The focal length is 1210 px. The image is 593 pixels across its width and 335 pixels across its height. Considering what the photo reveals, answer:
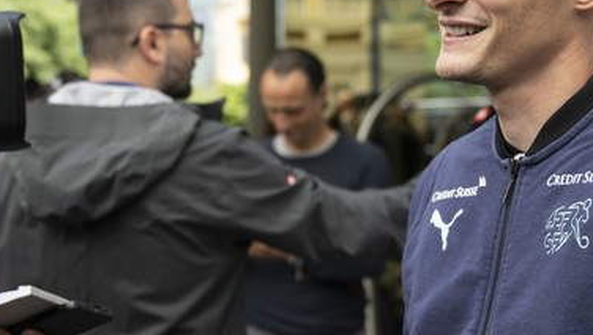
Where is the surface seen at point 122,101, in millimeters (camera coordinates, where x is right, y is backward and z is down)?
(-473, -3270, -178)

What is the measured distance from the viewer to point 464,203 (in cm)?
193

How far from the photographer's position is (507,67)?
74.3 inches

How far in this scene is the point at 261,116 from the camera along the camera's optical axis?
17.1m

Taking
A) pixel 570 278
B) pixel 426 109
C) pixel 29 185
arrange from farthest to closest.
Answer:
pixel 426 109 > pixel 29 185 > pixel 570 278

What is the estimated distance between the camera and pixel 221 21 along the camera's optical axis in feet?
112

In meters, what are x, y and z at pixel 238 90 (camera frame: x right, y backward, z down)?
(-1.46, -30.72, -1.93)

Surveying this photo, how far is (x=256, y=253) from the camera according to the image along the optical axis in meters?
4.52

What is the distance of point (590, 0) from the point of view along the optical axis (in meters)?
1.88

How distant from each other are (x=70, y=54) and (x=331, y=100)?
64.2 ft

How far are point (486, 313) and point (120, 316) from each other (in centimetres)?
154

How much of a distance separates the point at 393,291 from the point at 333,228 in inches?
166

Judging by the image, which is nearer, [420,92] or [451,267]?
[451,267]

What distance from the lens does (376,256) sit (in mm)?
3466

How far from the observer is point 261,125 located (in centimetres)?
1686

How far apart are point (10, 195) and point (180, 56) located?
2.03 feet

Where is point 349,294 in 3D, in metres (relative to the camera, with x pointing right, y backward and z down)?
(0.21, -4.91, 0.51)

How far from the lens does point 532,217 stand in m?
1.78

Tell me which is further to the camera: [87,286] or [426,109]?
[426,109]

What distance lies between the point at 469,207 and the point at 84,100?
1.64 meters

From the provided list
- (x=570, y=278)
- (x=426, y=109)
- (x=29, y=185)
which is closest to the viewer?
(x=570, y=278)

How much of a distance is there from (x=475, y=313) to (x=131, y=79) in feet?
5.92

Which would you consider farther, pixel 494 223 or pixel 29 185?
pixel 29 185
